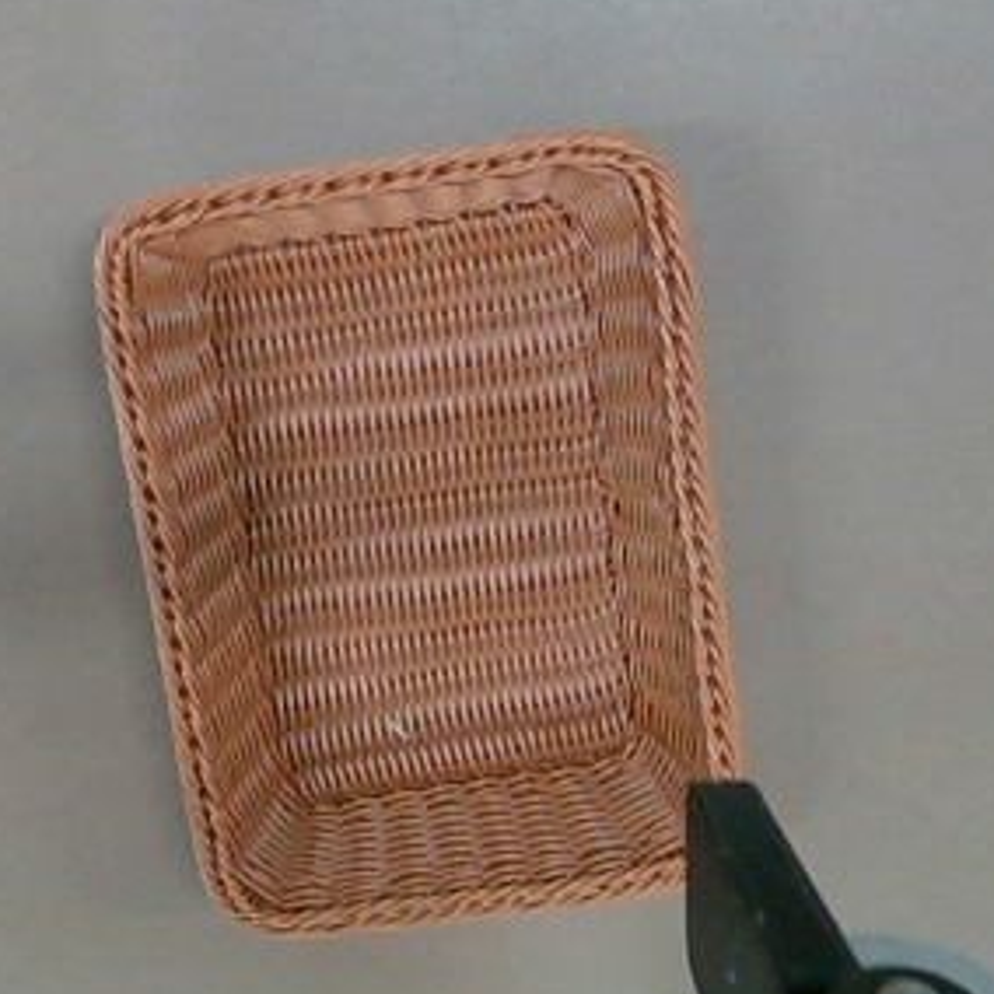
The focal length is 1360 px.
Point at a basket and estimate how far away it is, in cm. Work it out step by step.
Position in the image: (407, 379)
Endpoints: (376, 164), (484, 912)
Span in pixels = √((484 - 376)² + (912 - 164)²) = 756 px
True span ≈ 33.6 cm
Depth = focal length · true span / span in pixels = 1360 · 33.6 / 756 = 60.4 cm
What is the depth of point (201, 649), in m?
0.61
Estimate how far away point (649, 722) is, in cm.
64.5
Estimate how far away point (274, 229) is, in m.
0.61
